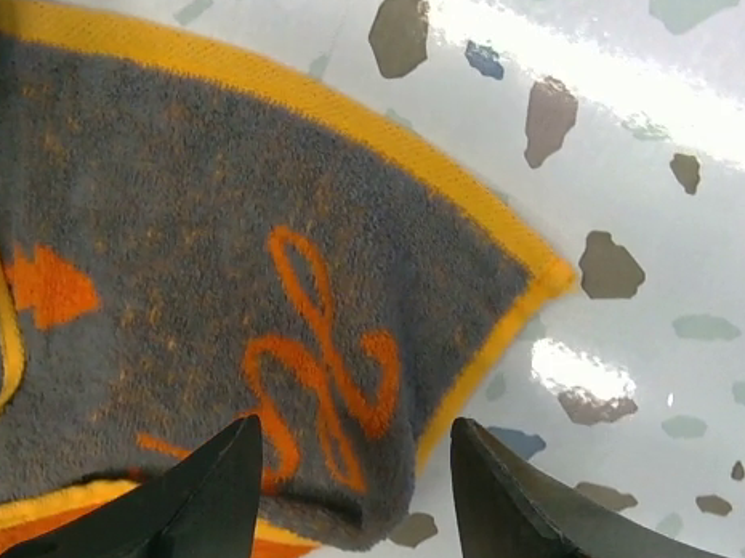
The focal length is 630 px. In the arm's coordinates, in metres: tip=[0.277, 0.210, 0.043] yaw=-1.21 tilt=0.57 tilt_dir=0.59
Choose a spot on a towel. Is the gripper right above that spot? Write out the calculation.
Towel: pixel (125, 236)
Spot straight below the gripper: (369, 392)
Error right in the picture ≈ -0.068 m
Error up in the picture ≈ 0.042 m
Picture right, in the arm's axes = (cos(yaw), sin(yaw)) = (cos(-1.21), sin(-1.21)) = (0.353, -0.936)
Picture up, in the arm's axes = (-sin(yaw), cos(yaw)) = (0.936, 0.353)
Move = error right × picture right + error up × picture up = -0.068 × (0.353, -0.936) + 0.042 × (0.936, 0.353) = (0.015, 0.078) m
Target = tip + move = (0.277, 0.210) + (0.015, 0.078) = (0.292, 0.288) m
Length of the move = √(0.015² + 0.078²) = 0.079 m
Lined up (within 0.02 m)? 0.079 ≥ 0.02, so no
